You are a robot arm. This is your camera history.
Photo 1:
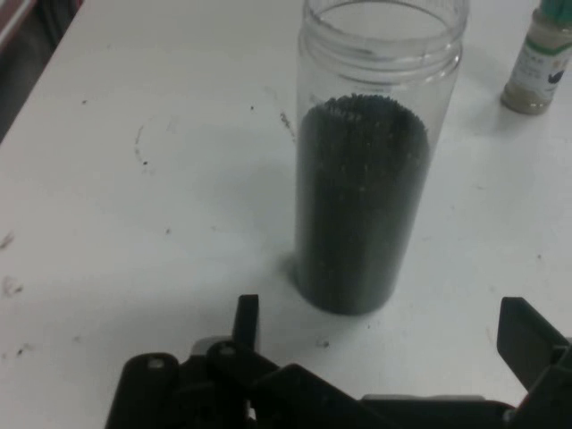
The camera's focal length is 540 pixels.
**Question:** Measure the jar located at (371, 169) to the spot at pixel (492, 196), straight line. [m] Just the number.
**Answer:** 0.190

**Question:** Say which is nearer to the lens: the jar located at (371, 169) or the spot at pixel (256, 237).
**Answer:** jar located at (371, 169)

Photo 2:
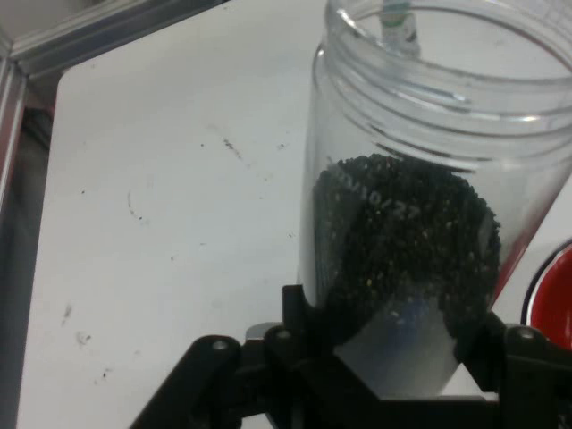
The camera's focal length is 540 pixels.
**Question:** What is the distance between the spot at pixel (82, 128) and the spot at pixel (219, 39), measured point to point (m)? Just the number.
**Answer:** 0.200

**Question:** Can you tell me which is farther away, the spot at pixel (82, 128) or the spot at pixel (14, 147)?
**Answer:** spot at pixel (14, 147)

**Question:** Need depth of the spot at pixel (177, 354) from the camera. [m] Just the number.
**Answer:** 0.423

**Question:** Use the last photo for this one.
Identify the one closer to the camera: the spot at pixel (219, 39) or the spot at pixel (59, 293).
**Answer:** spot at pixel (59, 293)

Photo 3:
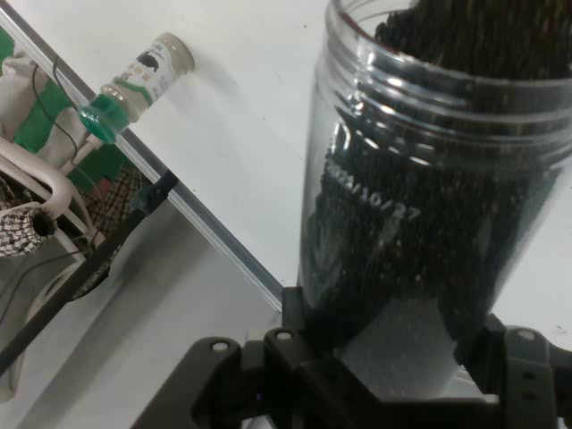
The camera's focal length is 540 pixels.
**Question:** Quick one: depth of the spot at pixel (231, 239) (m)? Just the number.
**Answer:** 1.004

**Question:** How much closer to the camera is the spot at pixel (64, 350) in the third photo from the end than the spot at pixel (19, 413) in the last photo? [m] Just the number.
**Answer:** 1.433

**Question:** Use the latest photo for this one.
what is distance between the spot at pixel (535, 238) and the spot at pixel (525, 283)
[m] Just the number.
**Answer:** 0.065

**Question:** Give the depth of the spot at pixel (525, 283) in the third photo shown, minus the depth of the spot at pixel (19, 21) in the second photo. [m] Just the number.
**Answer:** -0.719

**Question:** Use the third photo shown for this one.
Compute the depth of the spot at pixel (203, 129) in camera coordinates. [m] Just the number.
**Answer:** 0.567

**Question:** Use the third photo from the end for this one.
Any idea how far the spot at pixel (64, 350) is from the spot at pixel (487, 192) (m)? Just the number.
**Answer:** 0.291

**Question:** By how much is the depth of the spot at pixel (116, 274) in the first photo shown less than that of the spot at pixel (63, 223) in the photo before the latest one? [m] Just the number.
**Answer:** 0.224

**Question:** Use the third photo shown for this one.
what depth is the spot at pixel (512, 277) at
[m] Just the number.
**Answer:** 0.442

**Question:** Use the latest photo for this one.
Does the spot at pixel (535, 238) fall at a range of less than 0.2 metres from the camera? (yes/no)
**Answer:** no

